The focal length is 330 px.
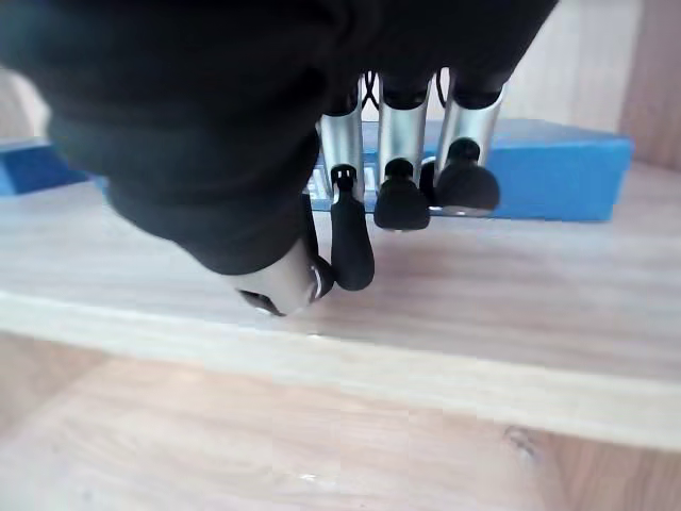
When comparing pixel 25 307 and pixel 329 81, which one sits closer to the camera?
pixel 329 81

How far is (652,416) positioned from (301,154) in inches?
5.14

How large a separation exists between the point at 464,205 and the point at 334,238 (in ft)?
0.160

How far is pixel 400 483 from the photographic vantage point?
1.005 ft

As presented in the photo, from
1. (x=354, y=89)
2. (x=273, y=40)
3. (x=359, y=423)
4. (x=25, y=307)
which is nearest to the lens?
(x=273, y=40)

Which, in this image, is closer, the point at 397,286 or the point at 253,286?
the point at 253,286

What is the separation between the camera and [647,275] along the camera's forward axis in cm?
15.2

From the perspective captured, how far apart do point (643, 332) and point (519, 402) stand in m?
0.052

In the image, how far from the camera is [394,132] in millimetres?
133

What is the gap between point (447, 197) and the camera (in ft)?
0.406

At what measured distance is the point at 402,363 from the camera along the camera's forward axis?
120 mm

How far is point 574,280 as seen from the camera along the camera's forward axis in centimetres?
15.2

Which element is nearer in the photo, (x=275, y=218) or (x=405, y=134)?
(x=275, y=218)

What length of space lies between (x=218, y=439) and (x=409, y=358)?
0.331 meters

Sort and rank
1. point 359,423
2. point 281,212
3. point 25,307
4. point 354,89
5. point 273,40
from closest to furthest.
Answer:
1. point 273,40
2. point 281,212
3. point 354,89
4. point 25,307
5. point 359,423

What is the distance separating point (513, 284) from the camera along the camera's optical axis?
15.2cm

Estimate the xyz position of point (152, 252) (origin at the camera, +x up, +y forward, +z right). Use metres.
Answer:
(0.012, 0.206, -0.105)

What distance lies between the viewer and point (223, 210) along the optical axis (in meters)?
0.064

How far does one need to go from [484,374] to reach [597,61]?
0.479 metres

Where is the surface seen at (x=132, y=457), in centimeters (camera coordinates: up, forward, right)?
(-20.4, 37.3, -21.2)

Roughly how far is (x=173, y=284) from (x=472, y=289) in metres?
0.142

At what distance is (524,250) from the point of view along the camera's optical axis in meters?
0.177

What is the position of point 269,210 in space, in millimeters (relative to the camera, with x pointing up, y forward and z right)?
(13, 68, -11)
